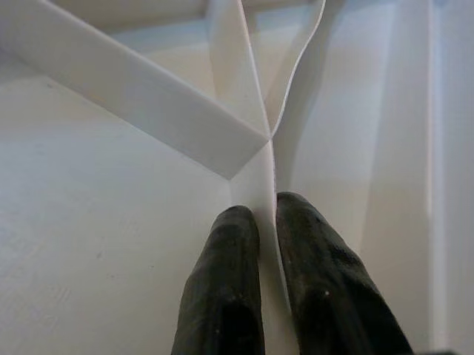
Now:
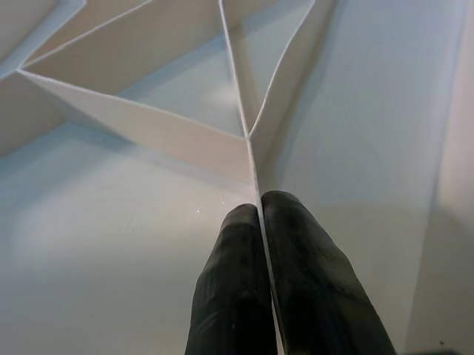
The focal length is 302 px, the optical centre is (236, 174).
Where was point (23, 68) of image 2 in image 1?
out of view
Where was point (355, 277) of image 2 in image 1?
on the gripper
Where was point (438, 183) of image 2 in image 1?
out of view
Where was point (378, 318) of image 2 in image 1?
on the gripper
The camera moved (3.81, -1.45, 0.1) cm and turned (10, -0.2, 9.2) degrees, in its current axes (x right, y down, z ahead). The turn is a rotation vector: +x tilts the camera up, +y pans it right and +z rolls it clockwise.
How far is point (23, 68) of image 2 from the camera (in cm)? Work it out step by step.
In image 1: out of view, so can't triangulate
Depth ≈ 14.7 cm
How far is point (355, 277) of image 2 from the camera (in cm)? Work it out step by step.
In image 1: it moves with the camera, so can't triangulate
Depth ≈ 6.3 cm
